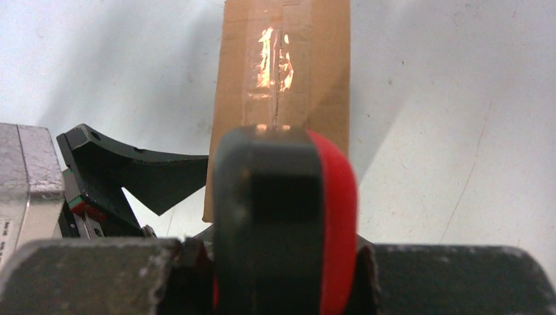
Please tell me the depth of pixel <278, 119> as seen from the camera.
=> 8.0 inches
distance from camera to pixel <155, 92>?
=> 13.4 inches
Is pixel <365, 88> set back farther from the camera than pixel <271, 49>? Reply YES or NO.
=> YES
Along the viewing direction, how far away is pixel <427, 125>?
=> 12.2 inches
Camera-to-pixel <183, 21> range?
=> 13.9 inches
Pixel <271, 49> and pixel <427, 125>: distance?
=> 7.9 inches
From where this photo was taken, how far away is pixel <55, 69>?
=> 14.0 inches
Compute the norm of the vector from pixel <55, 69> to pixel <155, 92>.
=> 5.6 inches
